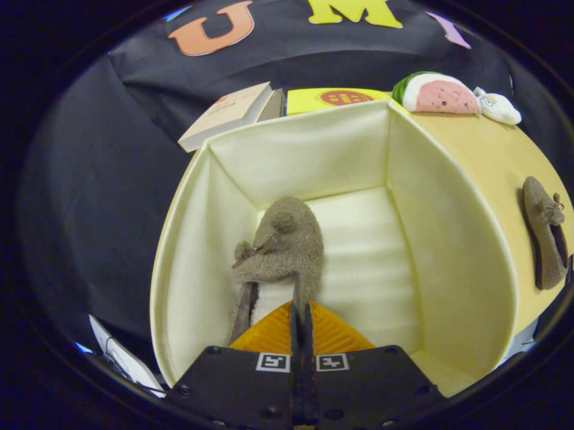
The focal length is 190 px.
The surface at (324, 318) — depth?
10 centimetres
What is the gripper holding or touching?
A greyish-brown shoe
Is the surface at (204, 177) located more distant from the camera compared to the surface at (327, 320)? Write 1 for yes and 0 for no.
1
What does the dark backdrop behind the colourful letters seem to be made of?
It seems to be made of black fabric.
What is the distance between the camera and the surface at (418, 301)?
15 centimetres
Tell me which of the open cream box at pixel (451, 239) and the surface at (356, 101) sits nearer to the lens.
The open cream box at pixel (451, 239)
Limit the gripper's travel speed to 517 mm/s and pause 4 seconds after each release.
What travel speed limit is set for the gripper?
The gripper's travel speed limit is 517 mm/s.
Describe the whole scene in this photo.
A gripper reaches into an open cream box, where there is a greyish-brown shoe, and a similar shoe lies outside the box on the right. A beige book, a bright yellow item, a watermelon-slice-shaped object and a small white object sit around the back of the box. Colourful cut-out letters are set against dark cloth behind them.
